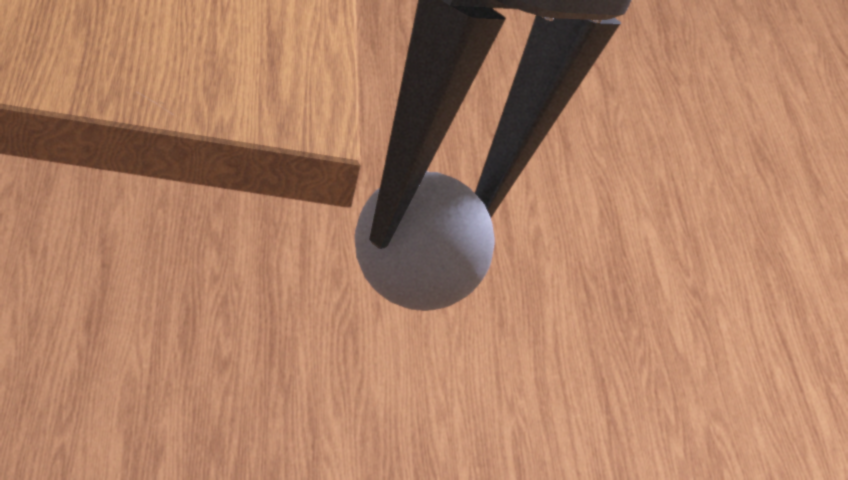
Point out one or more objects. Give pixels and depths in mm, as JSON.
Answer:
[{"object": "ball", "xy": [429, 246], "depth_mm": 808}]

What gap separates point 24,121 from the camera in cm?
106.8

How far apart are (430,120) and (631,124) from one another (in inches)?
82.67

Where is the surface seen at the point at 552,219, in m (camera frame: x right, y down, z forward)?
(0.161, -0.026, 2.582)

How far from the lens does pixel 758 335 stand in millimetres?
2447

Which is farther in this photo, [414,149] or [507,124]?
[507,124]

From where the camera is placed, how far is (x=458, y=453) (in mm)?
2128

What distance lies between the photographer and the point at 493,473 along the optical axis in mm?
2111

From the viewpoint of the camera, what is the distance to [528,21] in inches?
121.00

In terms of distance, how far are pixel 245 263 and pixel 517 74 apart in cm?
153.6

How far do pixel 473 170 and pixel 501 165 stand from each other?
5.918 ft

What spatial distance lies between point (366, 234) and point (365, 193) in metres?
1.724

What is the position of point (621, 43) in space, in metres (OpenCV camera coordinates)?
(0.295, -0.294, 3.074)

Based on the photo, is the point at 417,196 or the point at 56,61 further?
the point at 56,61

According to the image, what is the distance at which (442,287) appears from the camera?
81.6cm

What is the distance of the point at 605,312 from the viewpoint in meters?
2.421

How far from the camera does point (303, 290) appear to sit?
232.9cm

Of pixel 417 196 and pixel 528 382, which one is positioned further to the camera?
pixel 528 382
